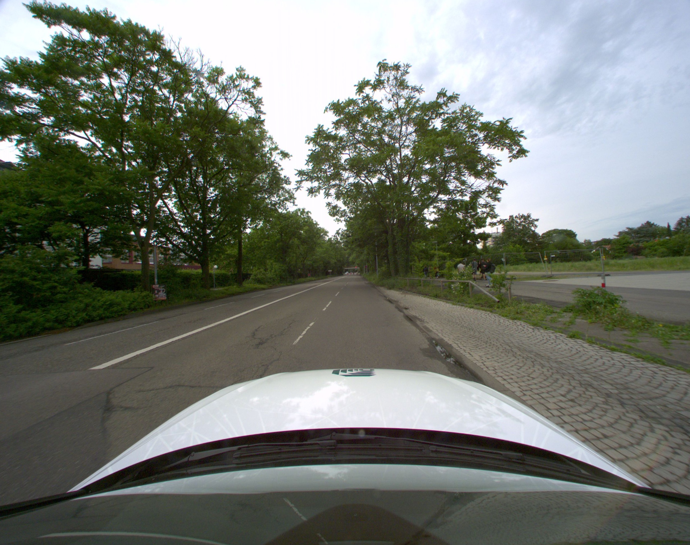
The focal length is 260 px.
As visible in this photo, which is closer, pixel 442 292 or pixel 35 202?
pixel 442 292

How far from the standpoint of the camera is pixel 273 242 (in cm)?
4343

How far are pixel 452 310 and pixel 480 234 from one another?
26054 mm

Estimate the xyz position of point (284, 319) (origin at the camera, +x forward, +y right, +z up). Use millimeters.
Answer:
(8289, -2103, -1541)

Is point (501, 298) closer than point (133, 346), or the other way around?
point (133, 346)

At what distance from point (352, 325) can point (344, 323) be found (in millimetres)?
325

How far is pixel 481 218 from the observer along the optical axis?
32.0m

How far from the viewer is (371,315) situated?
8748 millimetres

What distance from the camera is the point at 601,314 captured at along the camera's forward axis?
18.2 ft

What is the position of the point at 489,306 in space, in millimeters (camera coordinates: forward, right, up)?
(8627, 4665, -1158)

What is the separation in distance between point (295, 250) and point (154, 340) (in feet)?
137

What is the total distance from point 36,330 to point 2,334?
71 centimetres

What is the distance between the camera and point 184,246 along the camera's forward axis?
68.6 ft

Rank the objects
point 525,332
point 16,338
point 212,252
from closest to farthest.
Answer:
point 525,332 → point 16,338 → point 212,252

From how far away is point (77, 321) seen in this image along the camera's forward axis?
960 cm

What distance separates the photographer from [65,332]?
919cm

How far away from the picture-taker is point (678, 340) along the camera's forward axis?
13.3 ft

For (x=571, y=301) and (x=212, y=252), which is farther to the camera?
(x=212, y=252)

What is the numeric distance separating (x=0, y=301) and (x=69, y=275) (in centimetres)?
268

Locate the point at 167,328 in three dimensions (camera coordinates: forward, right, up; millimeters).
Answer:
(7737, -5469, -1706)

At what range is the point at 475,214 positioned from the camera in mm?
32010

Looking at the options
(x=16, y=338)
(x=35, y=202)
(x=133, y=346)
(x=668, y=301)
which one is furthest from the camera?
(x=35, y=202)

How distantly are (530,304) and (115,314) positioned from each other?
1583 centimetres
